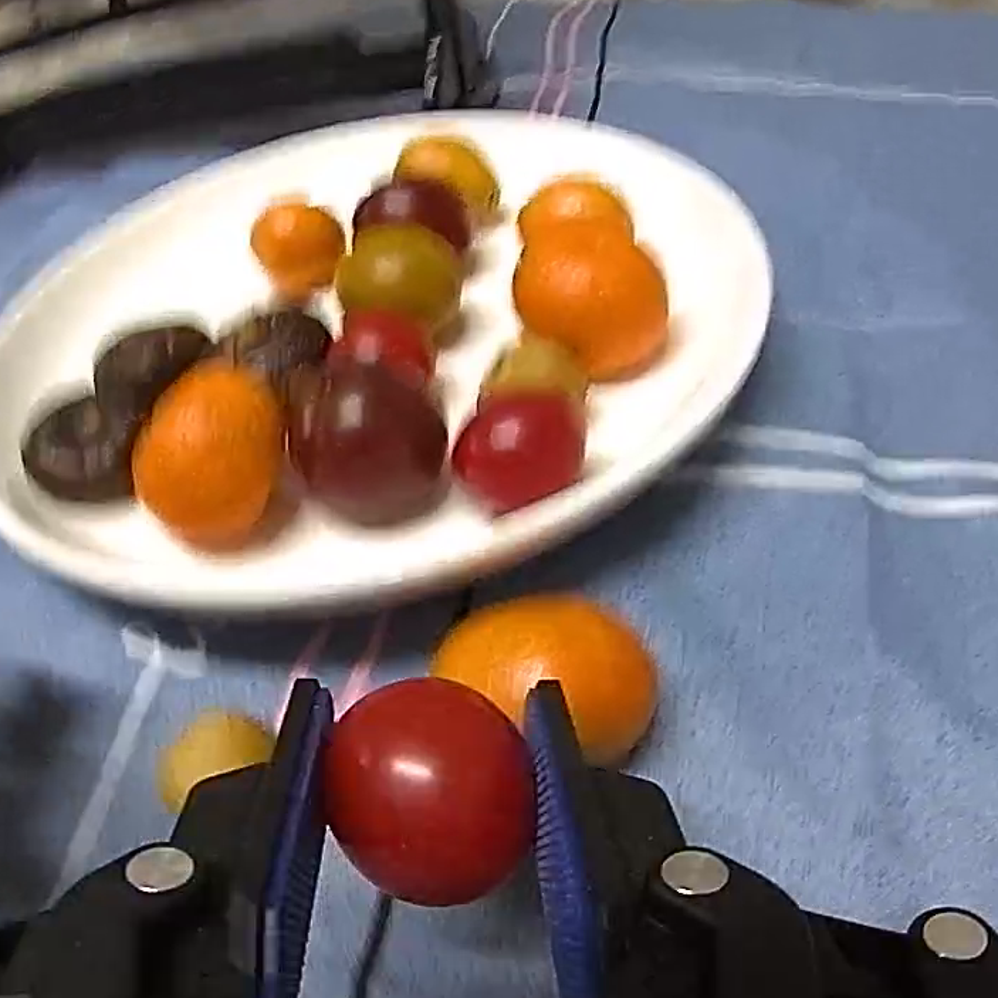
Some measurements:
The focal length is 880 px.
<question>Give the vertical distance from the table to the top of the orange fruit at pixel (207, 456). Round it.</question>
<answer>5 cm.</answer>
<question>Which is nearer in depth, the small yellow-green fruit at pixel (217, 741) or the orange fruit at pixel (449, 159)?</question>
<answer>The small yellow-green fruit.</answer>
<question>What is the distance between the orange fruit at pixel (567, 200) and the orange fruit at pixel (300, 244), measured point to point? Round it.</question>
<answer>9 cm.</answer>
